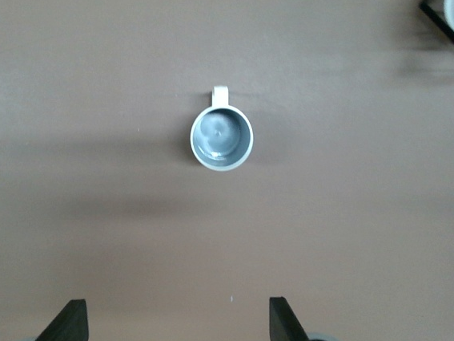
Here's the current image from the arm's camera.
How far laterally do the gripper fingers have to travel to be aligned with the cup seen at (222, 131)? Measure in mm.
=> Right 49 mm
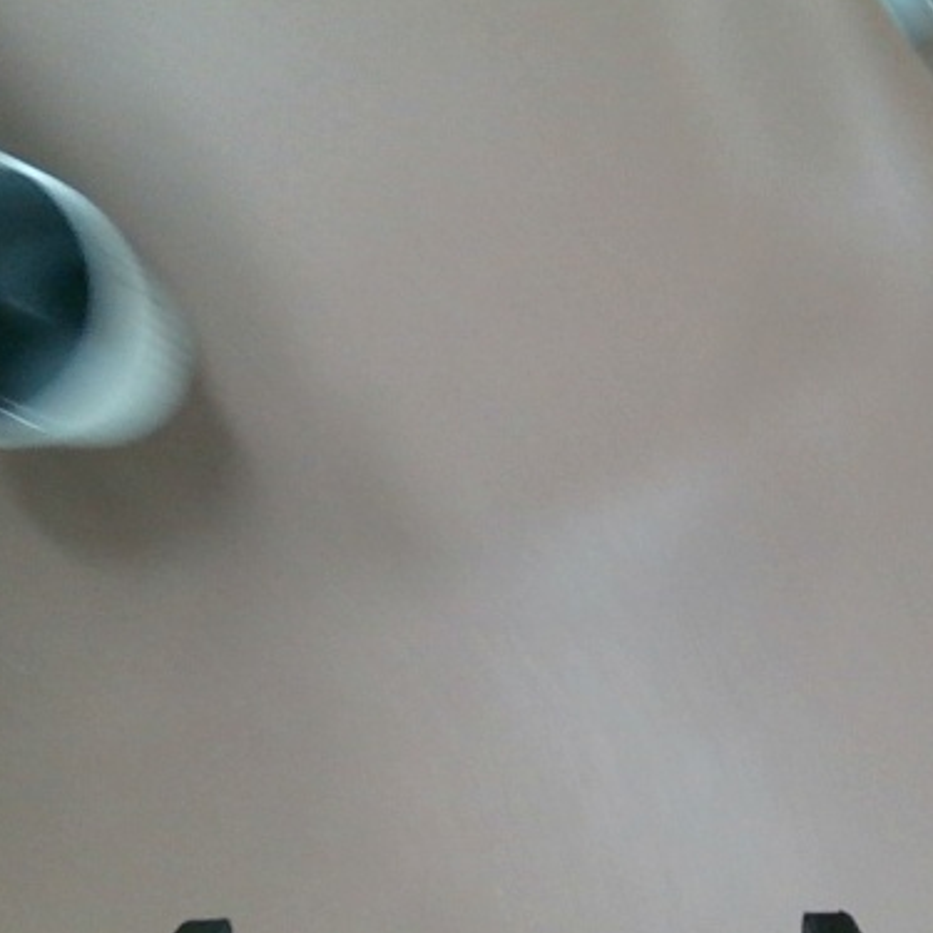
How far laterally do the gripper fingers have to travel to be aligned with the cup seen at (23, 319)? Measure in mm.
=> Left 199 mm
